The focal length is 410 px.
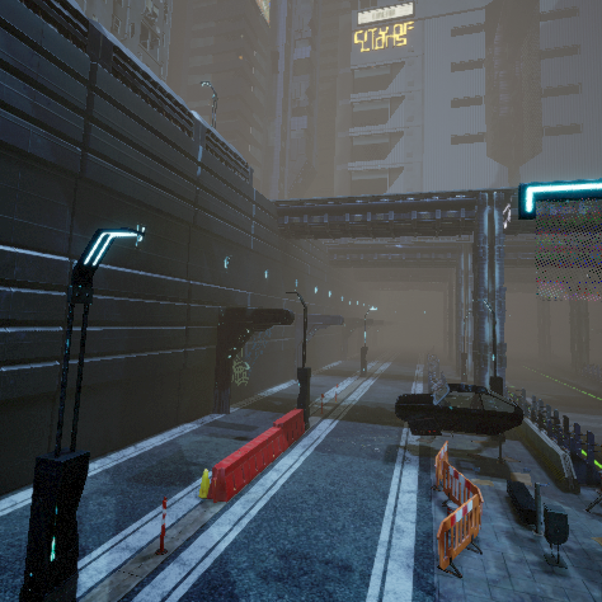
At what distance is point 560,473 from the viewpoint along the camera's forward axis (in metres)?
12.4

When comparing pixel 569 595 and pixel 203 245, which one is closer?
pixel 569 595

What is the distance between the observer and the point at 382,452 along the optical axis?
14.6 m

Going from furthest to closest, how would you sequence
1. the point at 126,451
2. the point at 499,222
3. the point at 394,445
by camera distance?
the point at 499,222
the point at 394,445
the point at 126,451

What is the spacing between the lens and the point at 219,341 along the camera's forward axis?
63.1ft

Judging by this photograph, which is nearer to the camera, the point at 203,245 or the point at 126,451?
the point at 126,451

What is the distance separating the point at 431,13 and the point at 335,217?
60.0 meters

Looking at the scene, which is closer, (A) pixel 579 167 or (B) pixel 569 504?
(B) pixel 569 504

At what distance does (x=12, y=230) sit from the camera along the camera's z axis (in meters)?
9.71

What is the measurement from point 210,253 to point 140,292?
5397mm

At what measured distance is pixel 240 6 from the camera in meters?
54.8

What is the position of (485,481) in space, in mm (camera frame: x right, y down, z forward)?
(5384, 5234, 12325)

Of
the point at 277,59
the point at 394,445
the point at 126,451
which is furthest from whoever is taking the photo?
the point at 277,59

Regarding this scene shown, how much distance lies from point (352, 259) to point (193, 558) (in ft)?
113

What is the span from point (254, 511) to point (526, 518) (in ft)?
20.5

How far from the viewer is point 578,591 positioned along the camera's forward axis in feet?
24.7

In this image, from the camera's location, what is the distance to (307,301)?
3540 centimetres

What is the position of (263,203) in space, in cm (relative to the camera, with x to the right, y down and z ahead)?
(-228, -595, 2425)

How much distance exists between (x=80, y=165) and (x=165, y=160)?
3986 mm

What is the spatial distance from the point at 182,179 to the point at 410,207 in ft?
45.3

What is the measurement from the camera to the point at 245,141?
2274 inches

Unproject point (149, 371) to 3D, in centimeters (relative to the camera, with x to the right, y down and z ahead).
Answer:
(-544, 248, 1465)

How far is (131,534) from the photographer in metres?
8.59
